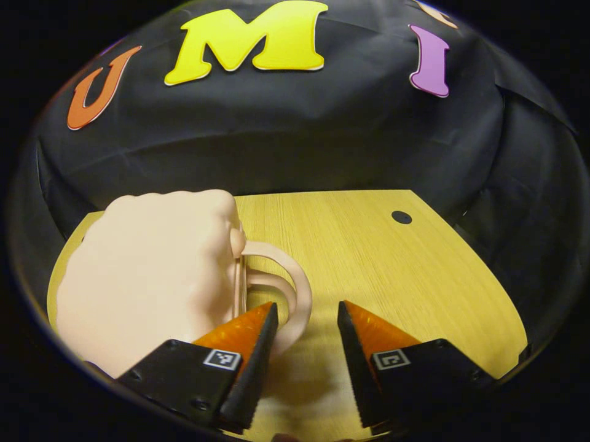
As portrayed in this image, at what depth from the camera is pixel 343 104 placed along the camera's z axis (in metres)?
0.317

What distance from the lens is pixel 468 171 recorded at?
0.461 m

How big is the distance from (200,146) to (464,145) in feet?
2.372

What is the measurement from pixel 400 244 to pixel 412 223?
0.324 ft

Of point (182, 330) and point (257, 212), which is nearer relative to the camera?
point (182, 330)

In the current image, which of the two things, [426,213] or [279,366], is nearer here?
[279,366]

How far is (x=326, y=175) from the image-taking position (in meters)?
0.434

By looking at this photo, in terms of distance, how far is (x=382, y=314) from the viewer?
8.74 inches

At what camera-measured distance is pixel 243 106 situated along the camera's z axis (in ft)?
0.981

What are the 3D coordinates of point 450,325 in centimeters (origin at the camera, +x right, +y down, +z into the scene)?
(23.0, 18.2, 18.3)

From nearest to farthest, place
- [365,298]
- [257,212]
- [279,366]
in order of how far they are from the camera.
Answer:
[279,366] → [365,298] → [257,212]

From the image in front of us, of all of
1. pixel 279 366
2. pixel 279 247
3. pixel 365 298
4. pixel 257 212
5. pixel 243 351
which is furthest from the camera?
pixel 257 212

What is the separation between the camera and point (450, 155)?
41.3cm

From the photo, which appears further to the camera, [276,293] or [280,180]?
[280,180]

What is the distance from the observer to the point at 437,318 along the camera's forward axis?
0.198 m

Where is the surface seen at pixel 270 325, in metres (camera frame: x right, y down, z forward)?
(-0.017, 0.074, 0.106)

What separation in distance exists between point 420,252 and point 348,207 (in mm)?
195

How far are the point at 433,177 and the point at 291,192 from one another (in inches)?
16.95

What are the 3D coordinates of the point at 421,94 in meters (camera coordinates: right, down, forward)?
(0.289, -0.348, 0.291)

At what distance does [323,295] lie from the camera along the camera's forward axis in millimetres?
256

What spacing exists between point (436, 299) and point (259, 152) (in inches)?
17.63

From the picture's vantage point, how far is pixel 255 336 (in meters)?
0.088

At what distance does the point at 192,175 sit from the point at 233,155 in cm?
10.7
